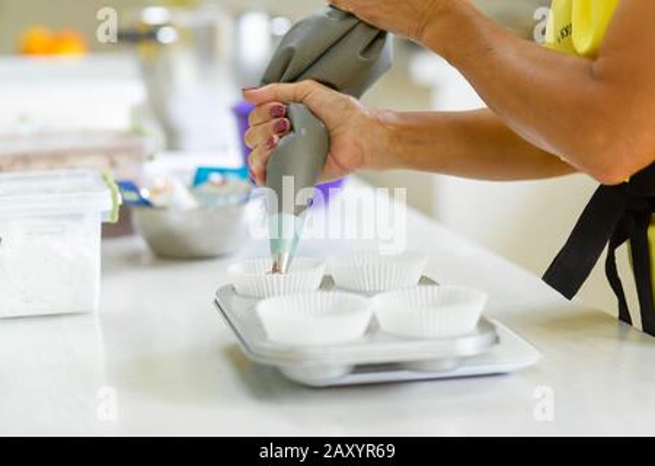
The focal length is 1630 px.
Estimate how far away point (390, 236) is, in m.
2.00
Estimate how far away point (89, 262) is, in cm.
160.6
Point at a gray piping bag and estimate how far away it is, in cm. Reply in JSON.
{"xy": [309, 136], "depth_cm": 156.0}
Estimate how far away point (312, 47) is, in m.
1.57
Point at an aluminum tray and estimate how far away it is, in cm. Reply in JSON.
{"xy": [376, 350], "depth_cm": 132.3}
